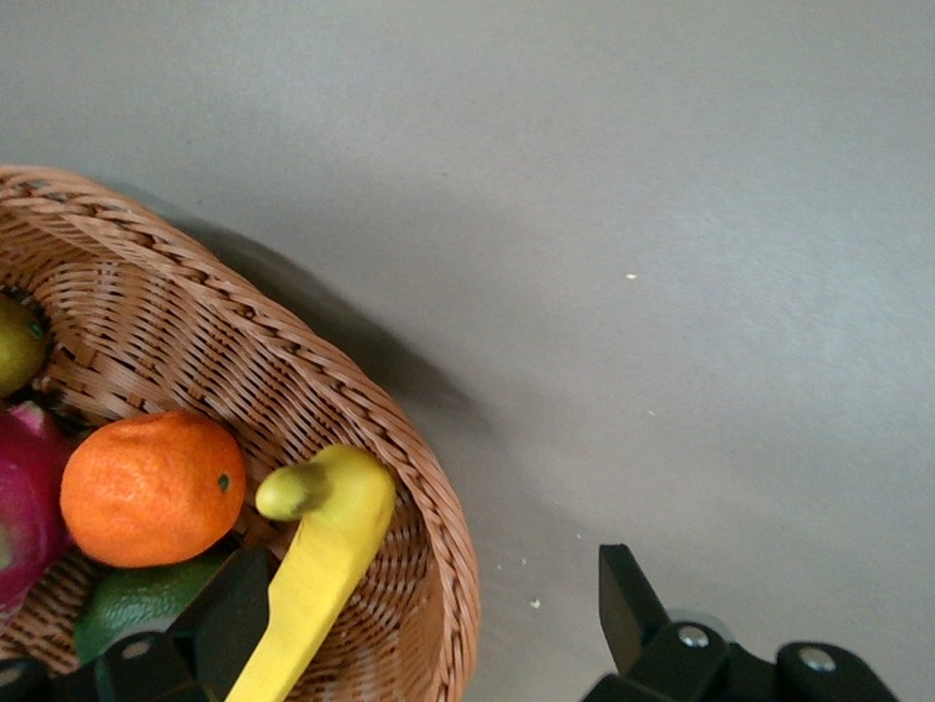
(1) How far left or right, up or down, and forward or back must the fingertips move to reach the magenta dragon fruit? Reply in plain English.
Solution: The arm brings its fingertips to the magenta dragon fruit by translating the gripper 18.9 centimetres to the left, 0.4 centimetres up and 9.8 centimetres forward.
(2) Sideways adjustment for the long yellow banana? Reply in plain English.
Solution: The horizontal offset in the image from the tool tip to the long yellow banana is 3.7 centimetres to the left.
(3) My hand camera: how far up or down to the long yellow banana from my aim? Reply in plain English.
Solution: The up/down offset of the long yellow banana from the tool axis, in the gripper's own frame, is 0.2 centimetres up.
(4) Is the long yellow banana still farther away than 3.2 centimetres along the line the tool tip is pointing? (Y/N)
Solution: Y.
